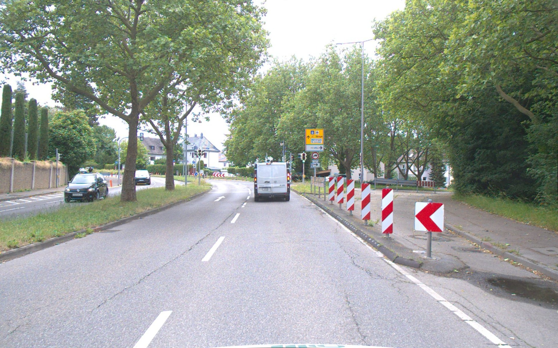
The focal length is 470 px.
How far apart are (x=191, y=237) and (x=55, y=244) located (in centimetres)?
297

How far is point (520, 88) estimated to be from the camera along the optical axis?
76.5ft

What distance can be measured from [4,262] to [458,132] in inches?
898

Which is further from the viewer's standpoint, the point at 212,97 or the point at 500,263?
the point at 212,97

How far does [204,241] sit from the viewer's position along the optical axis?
10.6 m

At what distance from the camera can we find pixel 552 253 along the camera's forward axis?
871 centimetres

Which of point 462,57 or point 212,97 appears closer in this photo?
point 462,57

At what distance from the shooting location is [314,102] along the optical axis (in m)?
58.4

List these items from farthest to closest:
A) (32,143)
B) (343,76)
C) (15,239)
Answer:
1. (343,76)
2. (32,143)
3. (15,239)

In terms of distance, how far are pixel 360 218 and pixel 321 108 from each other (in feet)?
126

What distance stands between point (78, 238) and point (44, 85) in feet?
39.8

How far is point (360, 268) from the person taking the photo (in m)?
7.63

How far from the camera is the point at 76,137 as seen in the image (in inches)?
1950

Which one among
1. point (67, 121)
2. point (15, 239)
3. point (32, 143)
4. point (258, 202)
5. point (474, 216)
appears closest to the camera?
point (15, 239)

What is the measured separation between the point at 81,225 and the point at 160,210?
696 centimetres

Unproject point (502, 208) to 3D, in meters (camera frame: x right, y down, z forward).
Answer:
(7.51, 1.22, 16.08)

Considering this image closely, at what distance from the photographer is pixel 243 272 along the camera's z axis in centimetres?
727

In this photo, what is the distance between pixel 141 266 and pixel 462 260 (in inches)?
227

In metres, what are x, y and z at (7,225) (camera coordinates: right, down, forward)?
(-6.59, 1.24, 11.18)

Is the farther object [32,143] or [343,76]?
[343,76]

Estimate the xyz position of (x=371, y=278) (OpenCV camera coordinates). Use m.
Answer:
(1.31, 1.52, 6.96)

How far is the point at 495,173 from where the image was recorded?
74.0 ft

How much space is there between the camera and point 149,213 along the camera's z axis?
1747 centimetres
